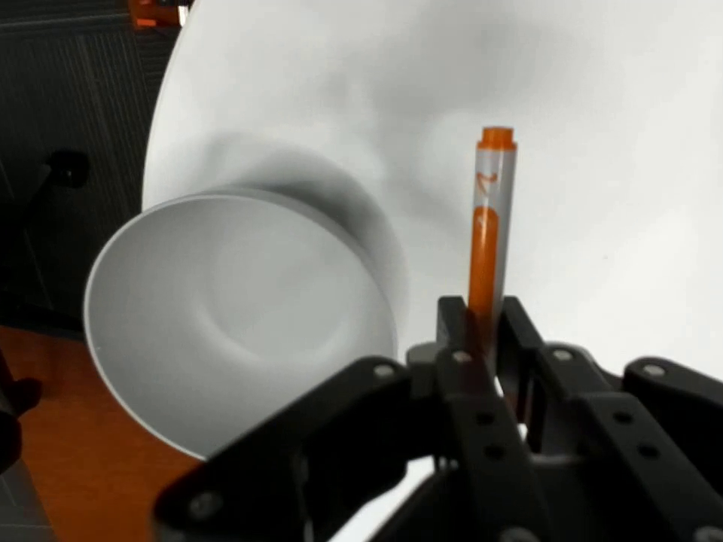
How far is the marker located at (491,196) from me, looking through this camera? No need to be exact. 0.15 m from the camera.
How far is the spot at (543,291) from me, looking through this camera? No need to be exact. 0.34 m from the camera.
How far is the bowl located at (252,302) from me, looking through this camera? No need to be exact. 0.36 m from the camera.
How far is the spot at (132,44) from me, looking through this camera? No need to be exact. 1.03 m from the camera.
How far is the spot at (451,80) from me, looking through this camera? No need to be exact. 0.29 m from the camera.
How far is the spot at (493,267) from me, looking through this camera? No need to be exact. 0.15 m from the camera.
